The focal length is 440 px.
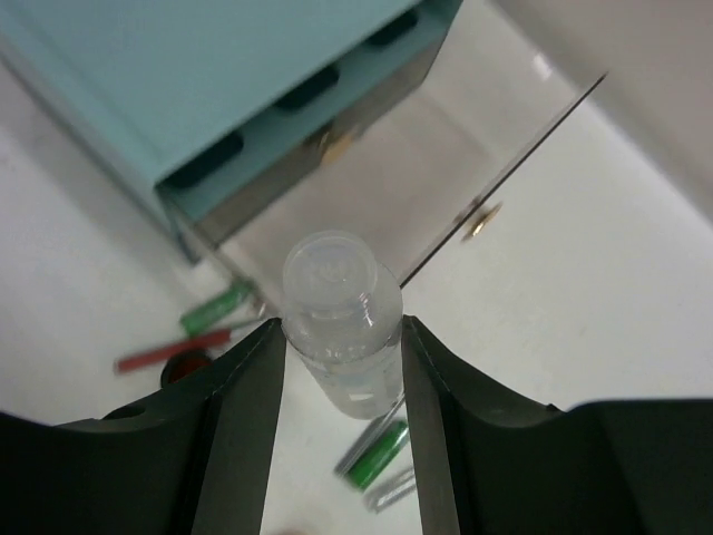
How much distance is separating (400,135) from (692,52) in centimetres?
31.6

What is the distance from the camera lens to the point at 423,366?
3.94 inches

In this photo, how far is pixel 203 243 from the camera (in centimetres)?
36.8

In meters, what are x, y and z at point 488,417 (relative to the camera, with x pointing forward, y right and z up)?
(0.067, 0.020, -0.022)

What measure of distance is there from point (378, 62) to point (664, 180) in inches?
15.80

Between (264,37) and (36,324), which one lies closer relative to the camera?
(264,37)

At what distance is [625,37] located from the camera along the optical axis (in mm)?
496

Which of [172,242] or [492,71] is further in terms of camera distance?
[492,71]

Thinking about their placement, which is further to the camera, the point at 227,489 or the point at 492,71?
the point at 492,71

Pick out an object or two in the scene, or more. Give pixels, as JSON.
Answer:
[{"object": "small clear bottle", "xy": [341, 323]}]

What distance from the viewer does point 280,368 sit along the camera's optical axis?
141mm

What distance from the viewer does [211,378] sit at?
0.306 feet

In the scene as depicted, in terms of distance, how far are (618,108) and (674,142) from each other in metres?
0.076

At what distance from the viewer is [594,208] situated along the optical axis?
508 millimetres

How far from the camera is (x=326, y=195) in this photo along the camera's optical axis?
442 millimetres

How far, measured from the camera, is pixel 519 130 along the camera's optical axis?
518 millimetres

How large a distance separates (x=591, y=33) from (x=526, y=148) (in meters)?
0.164

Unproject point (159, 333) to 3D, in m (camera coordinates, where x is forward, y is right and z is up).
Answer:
(0.373, -0.169, -0.054)
